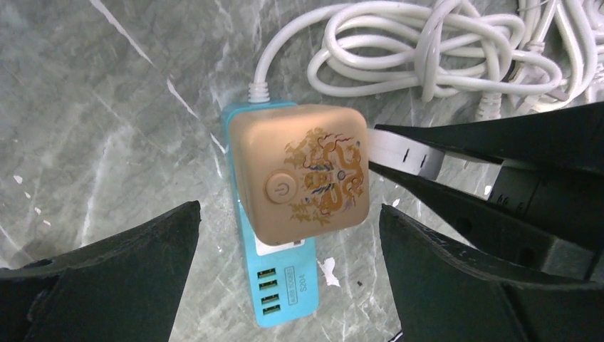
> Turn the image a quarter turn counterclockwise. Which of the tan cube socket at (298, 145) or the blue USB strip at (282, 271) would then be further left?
the tan cube socket
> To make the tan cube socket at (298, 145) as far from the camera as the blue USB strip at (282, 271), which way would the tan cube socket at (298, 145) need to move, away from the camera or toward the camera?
away from the camera
